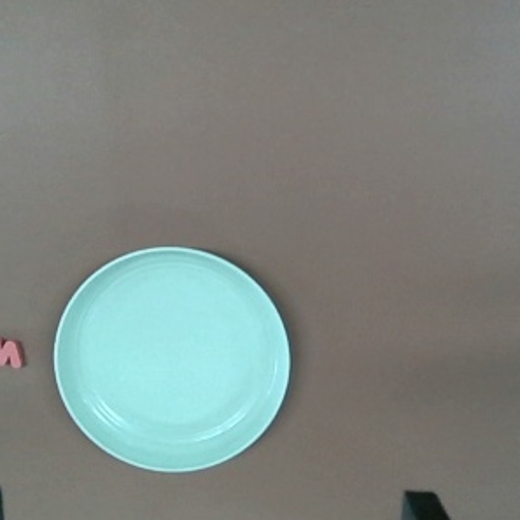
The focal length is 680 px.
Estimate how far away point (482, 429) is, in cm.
60.2
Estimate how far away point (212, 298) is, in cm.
57.8
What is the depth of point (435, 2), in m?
0.54
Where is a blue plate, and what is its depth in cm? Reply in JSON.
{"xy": [172, 358], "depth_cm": 59.0}
